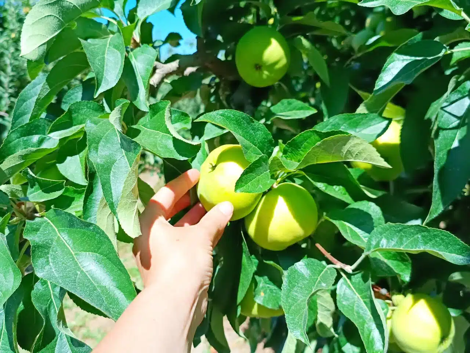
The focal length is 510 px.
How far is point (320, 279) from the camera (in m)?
0.45
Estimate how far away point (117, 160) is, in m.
0.42
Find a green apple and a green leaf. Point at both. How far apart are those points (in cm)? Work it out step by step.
Green apple: pixel (226, 181), depth ≈ 46.9 cm
Green leaf: pixel (116, 171), depth ≈ 41.4 cm
Offset in the image plane ≈ 8.9 cm
Depth offset = 46.9 - 41.4 = 5.5 cm
Distance = sqrt(offset in the image plane^2 + depth offset^2) = sqrt(8.9^2 + 5.5^2) = 10.5 cm
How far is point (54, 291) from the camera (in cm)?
44.9
